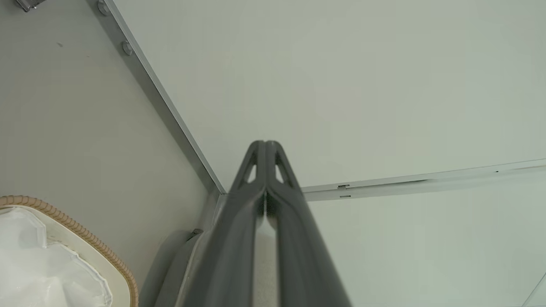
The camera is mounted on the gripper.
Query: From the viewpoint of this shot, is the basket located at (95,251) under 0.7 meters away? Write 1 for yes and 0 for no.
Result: 1
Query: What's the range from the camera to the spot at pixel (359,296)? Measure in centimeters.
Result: 133.0 centimeters, roughly.
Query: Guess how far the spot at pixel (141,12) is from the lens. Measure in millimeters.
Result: It's roughly 535 millimeters from the lens.
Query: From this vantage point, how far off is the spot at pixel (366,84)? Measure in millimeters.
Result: Roughly 606 millimeters.
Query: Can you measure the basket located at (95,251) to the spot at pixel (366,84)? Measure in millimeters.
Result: roughly 606 millimeters
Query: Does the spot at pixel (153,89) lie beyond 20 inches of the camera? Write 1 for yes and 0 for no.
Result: 1
